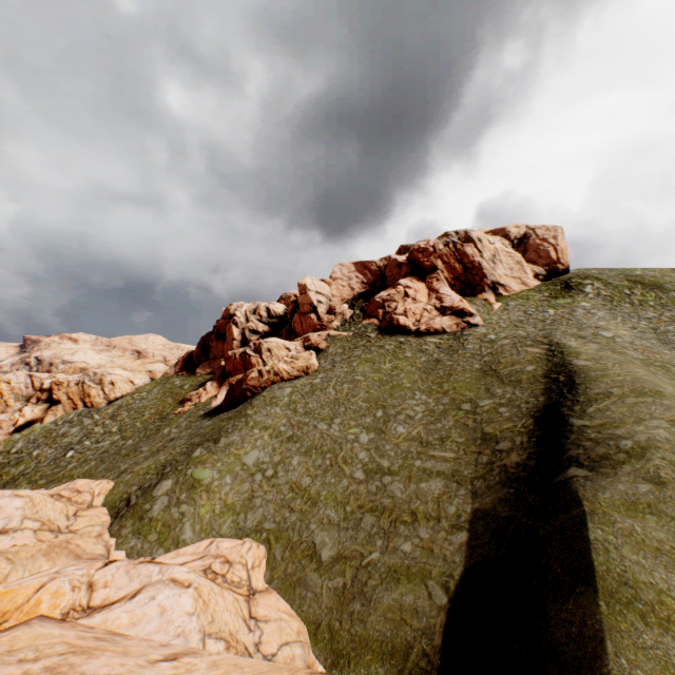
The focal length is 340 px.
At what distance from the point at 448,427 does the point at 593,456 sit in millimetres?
10586

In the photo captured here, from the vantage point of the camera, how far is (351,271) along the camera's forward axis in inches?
2283

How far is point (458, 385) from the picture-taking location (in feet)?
100

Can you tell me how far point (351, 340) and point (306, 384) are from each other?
418 inches

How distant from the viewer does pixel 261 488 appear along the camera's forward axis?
77.2 ft

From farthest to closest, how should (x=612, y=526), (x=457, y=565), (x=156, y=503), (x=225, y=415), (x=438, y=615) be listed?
(x=225, y=415) → (x=156, y=503) → (x=457, y=565) → (x=438, y=615) → (x=612, y=526)

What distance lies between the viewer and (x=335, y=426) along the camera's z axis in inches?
1124

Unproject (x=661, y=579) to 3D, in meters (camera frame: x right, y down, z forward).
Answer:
(9.25, 6.90, 9.62)

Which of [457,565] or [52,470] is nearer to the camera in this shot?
[457,565]

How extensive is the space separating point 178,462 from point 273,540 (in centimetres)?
1140

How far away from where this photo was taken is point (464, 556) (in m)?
15.4

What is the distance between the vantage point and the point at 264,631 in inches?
539

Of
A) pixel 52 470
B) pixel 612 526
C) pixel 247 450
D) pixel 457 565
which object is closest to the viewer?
pixel 612 526

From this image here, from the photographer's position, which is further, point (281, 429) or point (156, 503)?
point (281, 429)

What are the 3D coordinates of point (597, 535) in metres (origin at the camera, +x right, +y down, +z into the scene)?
(8.37, 6.37, 10.87)

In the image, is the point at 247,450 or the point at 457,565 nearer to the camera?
the point at 457,565

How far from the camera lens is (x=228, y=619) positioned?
13367 mm

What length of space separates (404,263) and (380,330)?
14.0m

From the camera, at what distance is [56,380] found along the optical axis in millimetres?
54312

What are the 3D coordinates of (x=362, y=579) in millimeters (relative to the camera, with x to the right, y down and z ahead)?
(1181, 11531, 16078)

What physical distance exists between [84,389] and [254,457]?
43.7 meters

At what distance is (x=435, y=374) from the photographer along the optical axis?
3341cm

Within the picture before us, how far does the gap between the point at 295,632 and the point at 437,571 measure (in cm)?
659
